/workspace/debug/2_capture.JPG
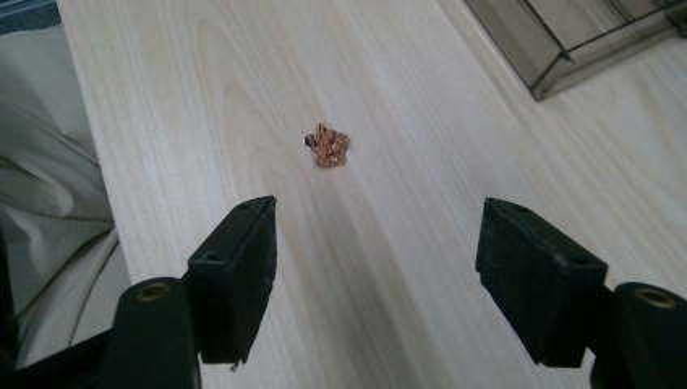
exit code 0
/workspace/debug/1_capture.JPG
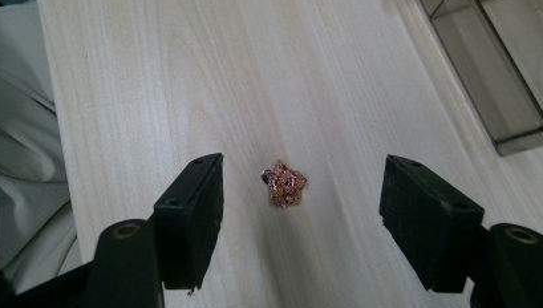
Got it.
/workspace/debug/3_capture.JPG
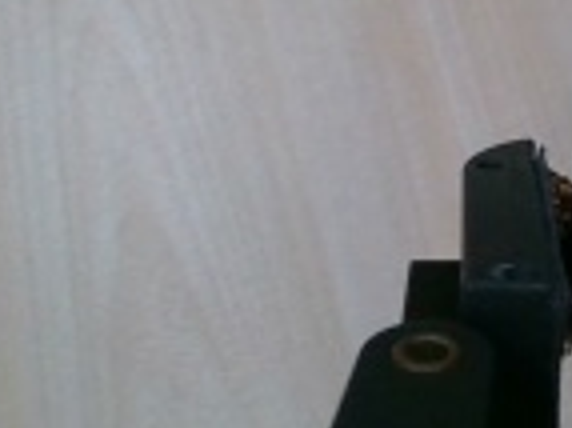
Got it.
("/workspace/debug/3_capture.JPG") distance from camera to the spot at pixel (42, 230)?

20 cm

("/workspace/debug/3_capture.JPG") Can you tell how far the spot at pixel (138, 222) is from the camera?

19 cm

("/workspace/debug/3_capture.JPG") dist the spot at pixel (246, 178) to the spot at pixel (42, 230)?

4 cm

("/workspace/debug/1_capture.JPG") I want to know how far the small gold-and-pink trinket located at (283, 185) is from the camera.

14 cm

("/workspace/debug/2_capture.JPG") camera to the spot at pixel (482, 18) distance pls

18 cm

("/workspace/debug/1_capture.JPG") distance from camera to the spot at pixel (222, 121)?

14 cm

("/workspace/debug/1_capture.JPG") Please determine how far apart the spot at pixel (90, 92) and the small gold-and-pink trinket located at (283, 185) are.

11 cm

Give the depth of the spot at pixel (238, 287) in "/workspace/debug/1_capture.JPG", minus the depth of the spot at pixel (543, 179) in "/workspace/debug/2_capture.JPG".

-3 cm

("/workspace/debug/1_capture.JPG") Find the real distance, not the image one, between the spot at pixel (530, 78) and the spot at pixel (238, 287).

18 cm

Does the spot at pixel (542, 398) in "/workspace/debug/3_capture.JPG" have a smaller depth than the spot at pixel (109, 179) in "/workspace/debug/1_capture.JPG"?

Yes

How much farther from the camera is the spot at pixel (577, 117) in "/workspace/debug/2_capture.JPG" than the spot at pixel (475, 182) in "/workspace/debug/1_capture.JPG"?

3 cm

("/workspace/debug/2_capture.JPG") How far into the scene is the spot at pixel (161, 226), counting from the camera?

15 cm

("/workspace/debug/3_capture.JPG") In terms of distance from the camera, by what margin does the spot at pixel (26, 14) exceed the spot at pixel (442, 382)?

14 cm

